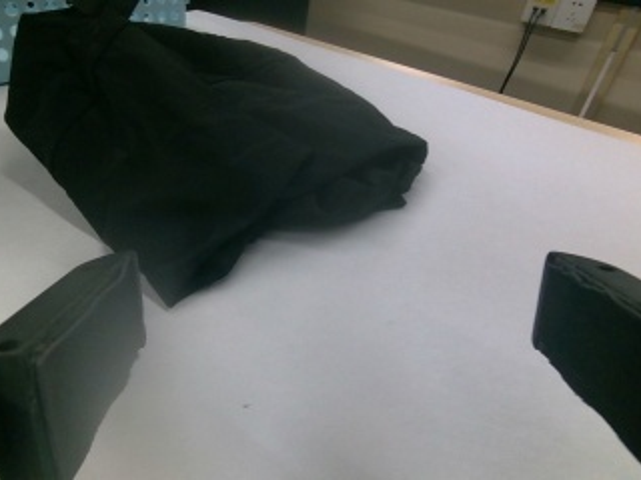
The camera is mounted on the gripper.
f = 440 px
Seen from the camera, of the point at (45, 127) and the point at (499, 223) the further one is the point at (499, 223).
Of the point at (577, 413) and the point at (509, 281), the shallower in depth is the point at (577, 413).
Of the point at (79, 409) and the point at (119, 131), the shallower in depth is the point at (79, 409).
From where the picture was taken, the point at (381, 325) is about seven inches away.
